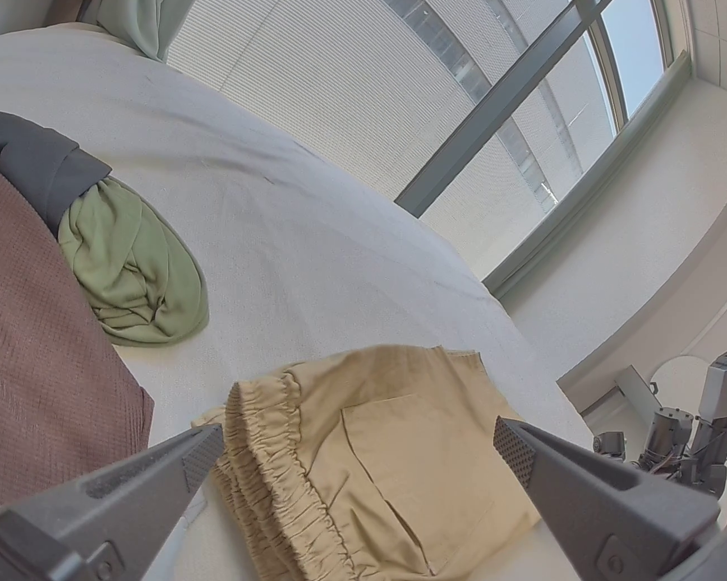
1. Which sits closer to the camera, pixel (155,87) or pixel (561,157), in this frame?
Measured from the camera, the closer of pixel (155,87) and pixel (561,157) is pixel (155,87).
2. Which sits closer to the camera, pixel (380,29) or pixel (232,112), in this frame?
Measured from the camera, the closer of pixel (380,29) and pixel (232,112) is pixel (232,112).
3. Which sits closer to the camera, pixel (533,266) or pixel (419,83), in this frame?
Measured from the camera, the closer of pixel (533,266) and pixel (419,83) is pixel (419,83).
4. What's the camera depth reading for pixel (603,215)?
The z-distance from the camera to pixel (603,215) is 162.5 cm.
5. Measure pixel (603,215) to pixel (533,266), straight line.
Pixel (603,215) and pixel (533,266) sit about 62.8 cm from each other.
